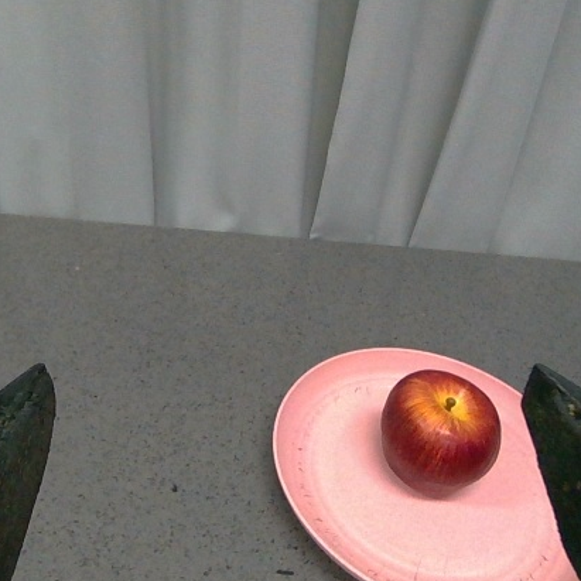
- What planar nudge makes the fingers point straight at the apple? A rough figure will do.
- 13 cm to the right, 20 cm down
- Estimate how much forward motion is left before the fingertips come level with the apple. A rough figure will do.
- around 20 cm
